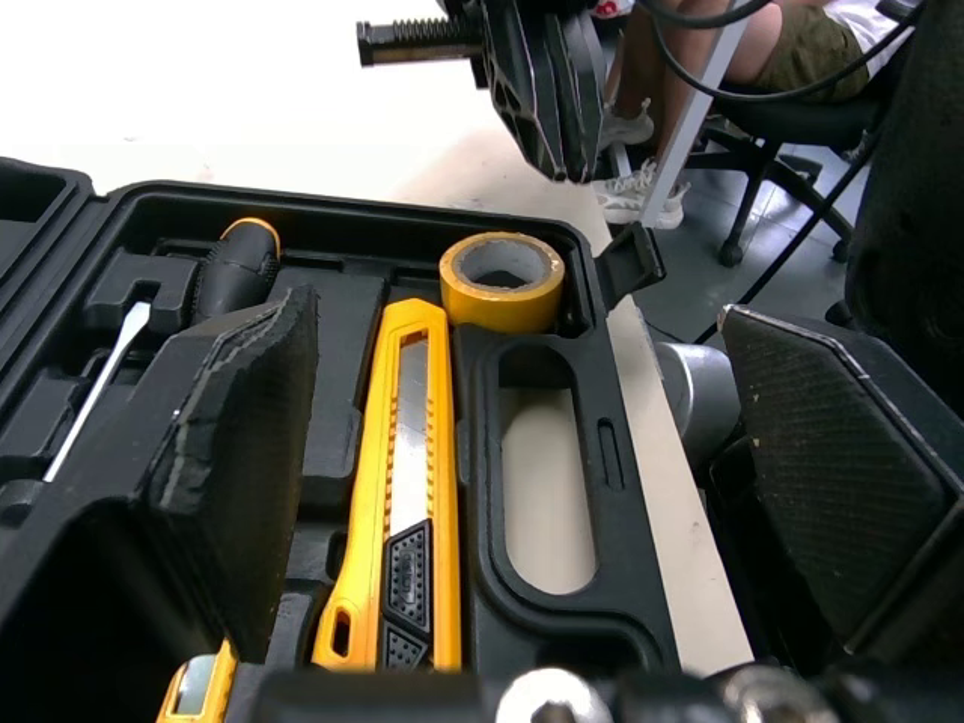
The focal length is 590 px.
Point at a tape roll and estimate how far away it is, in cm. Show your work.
Position in the image: (503, 274)
Edge pixels: (442, 282), (561, 282)
Apparent size = 561 - 442 = 119 px
Real size: about 4.3 cm
Distance = focal length * real size / apparent size = 590 * 4.3 / 119 = 21.3 cm
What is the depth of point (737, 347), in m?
0.10
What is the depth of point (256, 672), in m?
0.13
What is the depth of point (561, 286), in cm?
21.7
